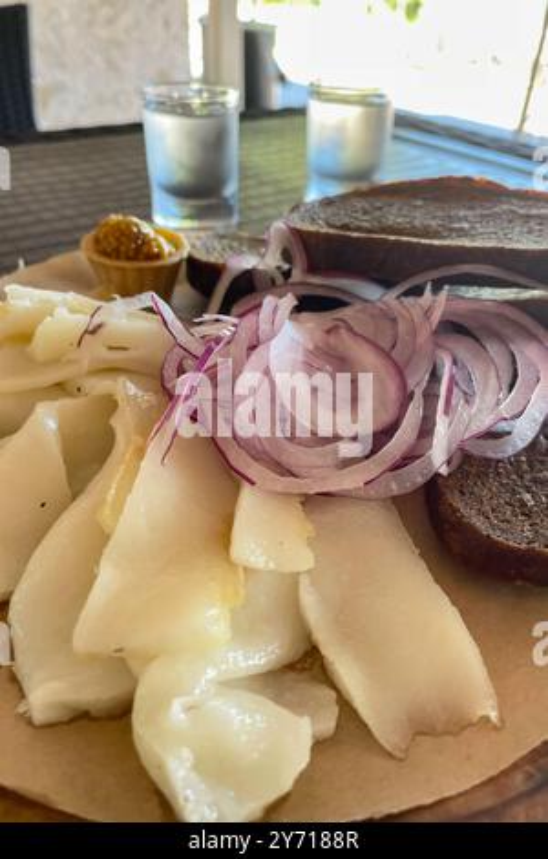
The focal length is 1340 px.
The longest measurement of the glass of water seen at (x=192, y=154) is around 6 centimeters.
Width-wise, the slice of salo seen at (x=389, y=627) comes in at 3 centimeters.
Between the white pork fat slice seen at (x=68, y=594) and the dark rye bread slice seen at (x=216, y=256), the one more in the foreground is the white pork fat slice.
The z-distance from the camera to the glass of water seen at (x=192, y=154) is 53 centimeters.
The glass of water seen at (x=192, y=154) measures 4 centimeters across.
